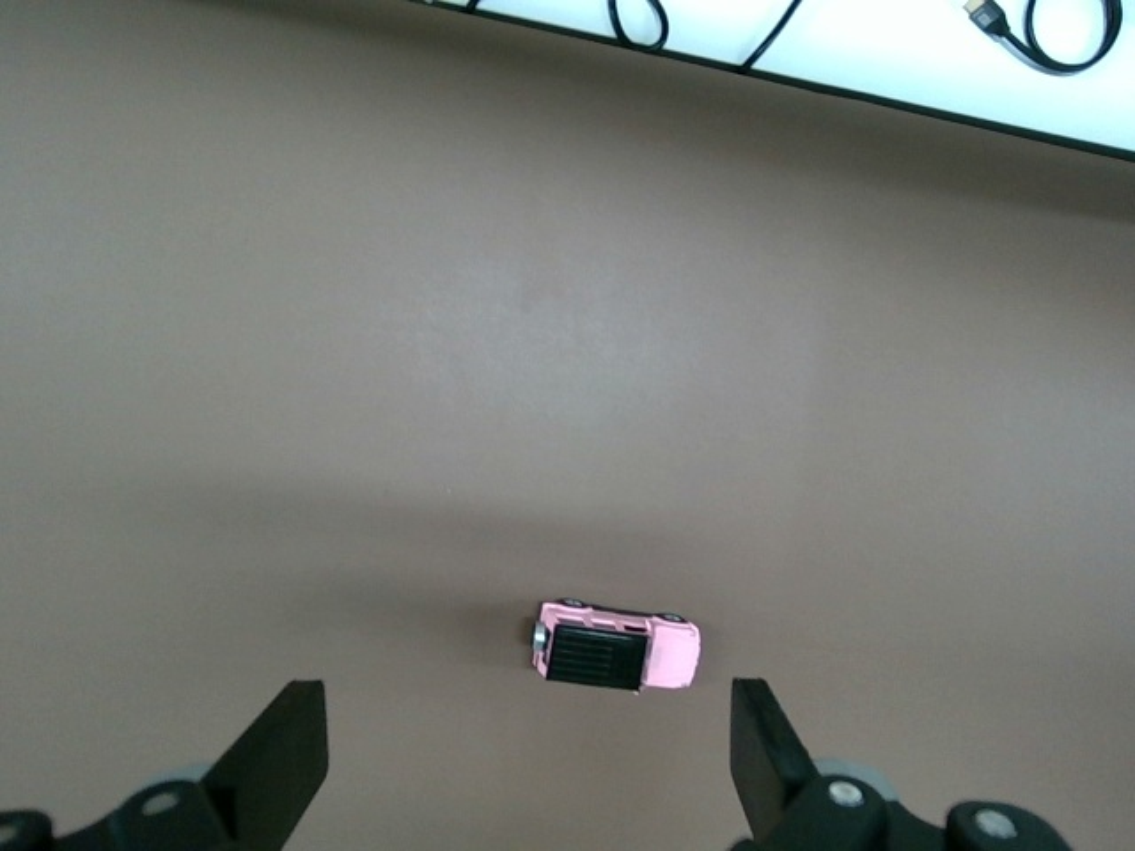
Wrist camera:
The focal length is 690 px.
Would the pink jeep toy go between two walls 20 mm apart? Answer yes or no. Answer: no
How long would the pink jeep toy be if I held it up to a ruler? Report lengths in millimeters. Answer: Roughly 129 mm.
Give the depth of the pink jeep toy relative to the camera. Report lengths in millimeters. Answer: It's roughly 496 mm from the lens.
